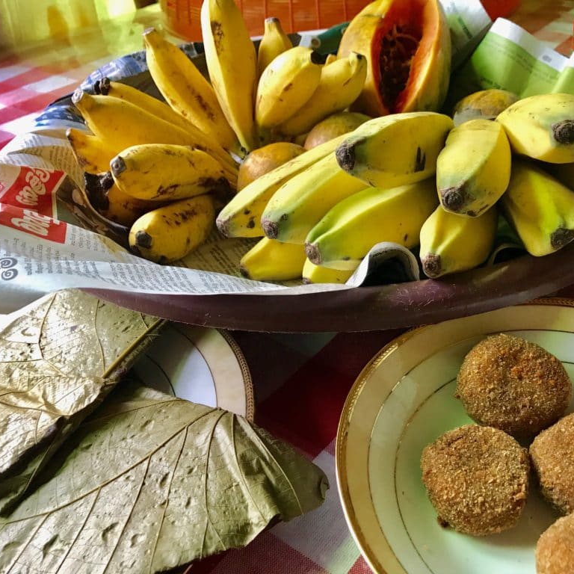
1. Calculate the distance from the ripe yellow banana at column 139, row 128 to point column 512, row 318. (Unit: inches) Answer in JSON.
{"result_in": 11.1}
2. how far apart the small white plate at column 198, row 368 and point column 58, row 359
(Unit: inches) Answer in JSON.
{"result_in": 3.1}
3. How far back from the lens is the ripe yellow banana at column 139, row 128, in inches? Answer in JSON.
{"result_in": 21.3}
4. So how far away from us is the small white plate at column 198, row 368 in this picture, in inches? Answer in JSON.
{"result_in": 17.6}
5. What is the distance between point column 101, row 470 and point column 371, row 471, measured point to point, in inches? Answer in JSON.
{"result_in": 5.2}
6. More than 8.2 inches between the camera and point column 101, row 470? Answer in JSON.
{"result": true}
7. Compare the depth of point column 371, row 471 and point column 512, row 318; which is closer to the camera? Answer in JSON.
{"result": "point column 371, row 471"}
